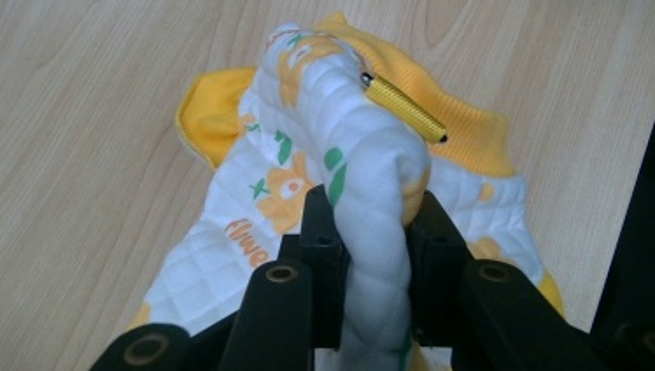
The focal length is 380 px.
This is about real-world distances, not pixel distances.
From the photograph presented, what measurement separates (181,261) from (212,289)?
0.02 meters

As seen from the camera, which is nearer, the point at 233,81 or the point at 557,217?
the point at 233,81

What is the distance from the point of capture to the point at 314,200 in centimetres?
9.4

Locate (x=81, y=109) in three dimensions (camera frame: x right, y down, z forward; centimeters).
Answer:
(-15.2, -4.7, 23.2)

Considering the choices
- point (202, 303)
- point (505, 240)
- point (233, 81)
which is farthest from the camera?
point (233, 81)

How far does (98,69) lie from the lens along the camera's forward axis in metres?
0.24

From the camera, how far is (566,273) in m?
0.20

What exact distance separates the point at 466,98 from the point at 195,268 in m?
0.18

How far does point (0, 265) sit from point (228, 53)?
183 mm

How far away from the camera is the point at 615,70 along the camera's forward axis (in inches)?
8.66

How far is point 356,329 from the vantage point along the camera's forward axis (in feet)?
0.26

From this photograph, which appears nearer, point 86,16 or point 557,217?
point 557,217

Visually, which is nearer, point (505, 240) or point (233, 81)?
point (505, 240)

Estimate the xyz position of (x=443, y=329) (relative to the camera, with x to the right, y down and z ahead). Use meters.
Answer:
(0.025, 0.031, 0.080)

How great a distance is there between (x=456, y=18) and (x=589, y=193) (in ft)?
0.41

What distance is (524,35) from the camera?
22.6 cm

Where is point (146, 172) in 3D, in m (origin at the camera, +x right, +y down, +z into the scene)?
(-0.107, -0.008, 0.223)

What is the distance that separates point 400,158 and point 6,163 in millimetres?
260

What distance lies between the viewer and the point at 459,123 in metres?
0.12

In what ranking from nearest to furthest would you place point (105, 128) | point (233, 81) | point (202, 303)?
1. point (202, 303)
2. point (233, 81)
3. point (105, 128)

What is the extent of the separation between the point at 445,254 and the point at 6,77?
11.51 inches

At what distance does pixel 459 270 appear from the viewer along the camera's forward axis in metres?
0.08

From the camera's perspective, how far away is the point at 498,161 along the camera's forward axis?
0.13 m
